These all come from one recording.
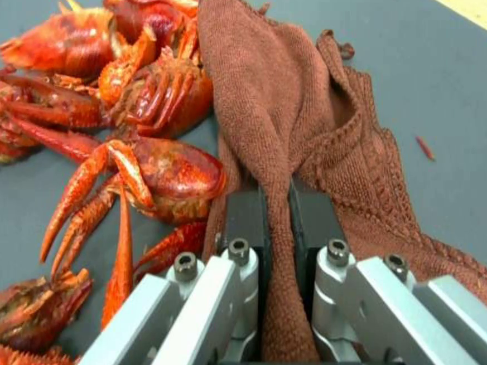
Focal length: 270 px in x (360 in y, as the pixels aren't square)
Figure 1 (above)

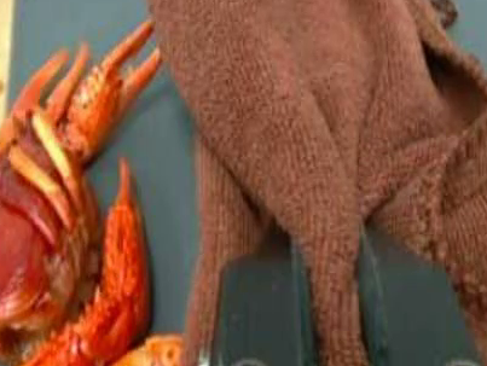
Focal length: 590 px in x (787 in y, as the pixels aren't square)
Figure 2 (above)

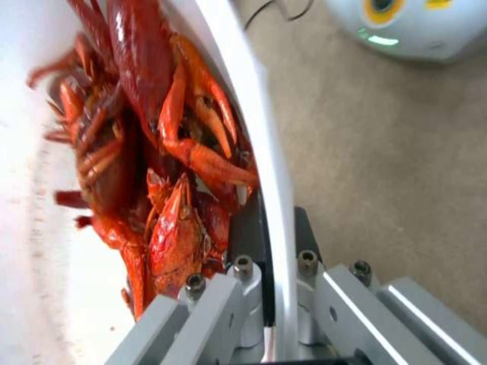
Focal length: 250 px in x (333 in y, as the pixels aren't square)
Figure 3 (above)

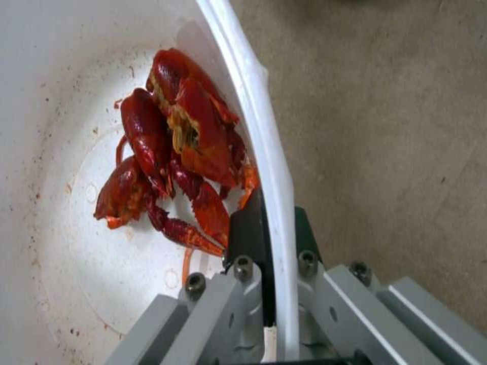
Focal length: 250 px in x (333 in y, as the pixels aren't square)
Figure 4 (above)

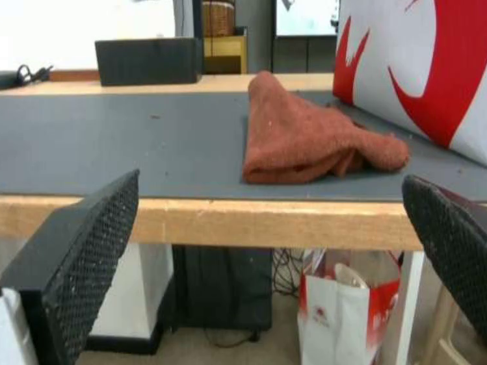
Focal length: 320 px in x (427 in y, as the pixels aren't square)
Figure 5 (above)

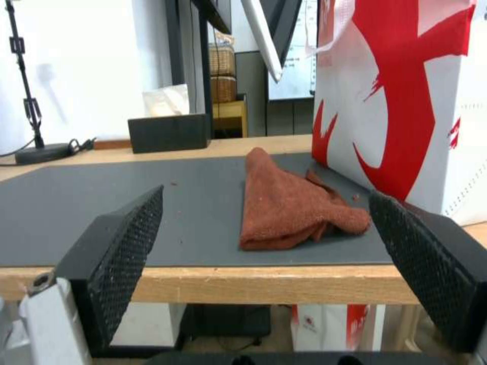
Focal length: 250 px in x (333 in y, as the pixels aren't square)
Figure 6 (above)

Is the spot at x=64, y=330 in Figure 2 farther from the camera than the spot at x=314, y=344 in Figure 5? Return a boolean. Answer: False
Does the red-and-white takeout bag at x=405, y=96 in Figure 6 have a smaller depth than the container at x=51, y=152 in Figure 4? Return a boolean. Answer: False
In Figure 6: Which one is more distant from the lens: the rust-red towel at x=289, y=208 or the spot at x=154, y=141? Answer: The spot at x=154, y=141.
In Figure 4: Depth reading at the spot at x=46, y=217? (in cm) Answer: 19.0 centimeters.
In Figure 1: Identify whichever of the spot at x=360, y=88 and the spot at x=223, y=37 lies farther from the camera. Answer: The spot at x=360, y=88.
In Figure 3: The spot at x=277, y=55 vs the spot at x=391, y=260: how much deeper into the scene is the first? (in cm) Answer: 21.7 centimeters.
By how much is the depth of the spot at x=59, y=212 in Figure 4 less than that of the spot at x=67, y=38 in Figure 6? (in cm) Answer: 64.3 centimeters.
